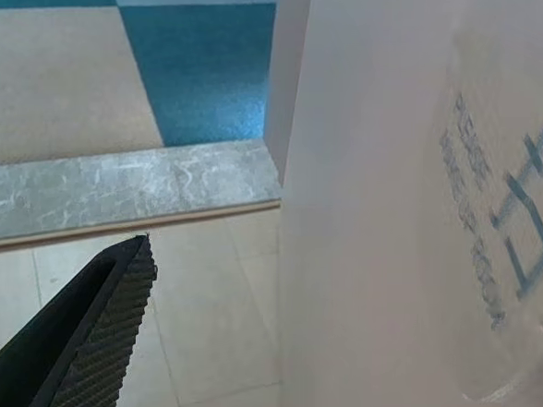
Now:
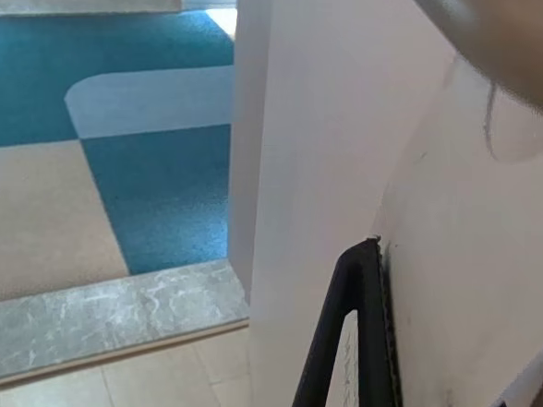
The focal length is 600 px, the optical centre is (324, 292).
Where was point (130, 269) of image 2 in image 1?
[165, 141]
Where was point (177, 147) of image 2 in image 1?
[218, 22]
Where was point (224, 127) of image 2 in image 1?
[268, 6]
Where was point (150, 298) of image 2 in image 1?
[183, 171]
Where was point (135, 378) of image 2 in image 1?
[165, 246]
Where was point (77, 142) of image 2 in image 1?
[115, 9]
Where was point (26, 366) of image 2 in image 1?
[60, 226]
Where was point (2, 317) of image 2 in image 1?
[37, 177]
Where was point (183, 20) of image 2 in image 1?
out of view
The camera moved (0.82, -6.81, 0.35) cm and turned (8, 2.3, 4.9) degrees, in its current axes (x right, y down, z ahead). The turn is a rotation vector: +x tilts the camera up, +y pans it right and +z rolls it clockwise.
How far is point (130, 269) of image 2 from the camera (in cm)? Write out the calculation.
Same point in image 1: (165, 141)
Lens distortion: small
Corrected for the turn = (165, 141) rotated by (-8, -2.3, -4.9) degrees = (134, 241)
Shift in y = 241 - 269 = -28 px
Pixels from centre = 241 - 292 = -51 px
Depth = (focal length * move down - pixels from centre * move ahead) / shift = (600 * (-6.81) - (-51) * 0.35) / (-28) = (-4086 - (-17.85)) / (-28) = -4068.15 / (-28) = 145.3 cm
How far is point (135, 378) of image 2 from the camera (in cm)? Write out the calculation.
Same point in image 1: (165, 246)
Lens distortion: small
Corrected for the turn = (165, 246) rotated by (-8, -2.3, -4.9) degrees = (139, 345)
Shift in y = 345 - 378 = -33 px
Pixels from centre = 345 - 292 = 53 px
Depth = (focal length * move down - pixels from centre * move ahead) / shift = (600 * (-6.81) - 53 * 0.35) / (-33) = (-4086 - 18.55) / (-33) = -4104.55 / (-33) = 124.4 cm
